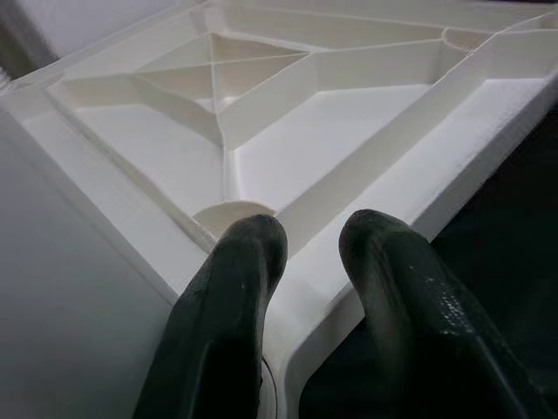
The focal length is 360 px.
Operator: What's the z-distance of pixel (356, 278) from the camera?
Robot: approx. 3.6 in
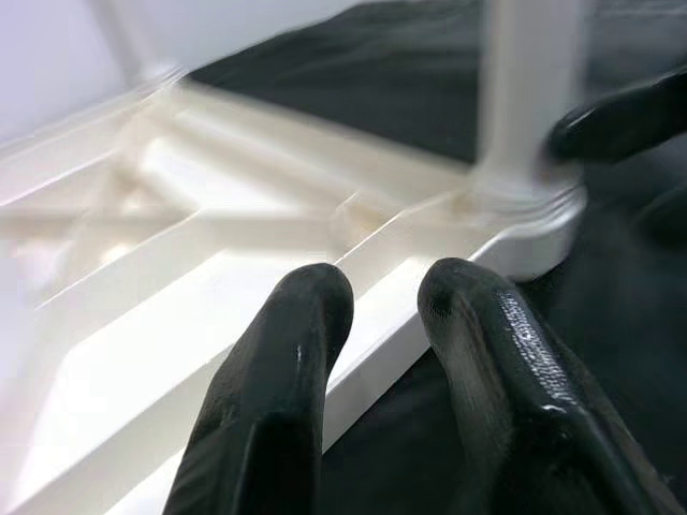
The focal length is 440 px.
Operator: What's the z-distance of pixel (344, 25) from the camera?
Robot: approx. 30.1 in
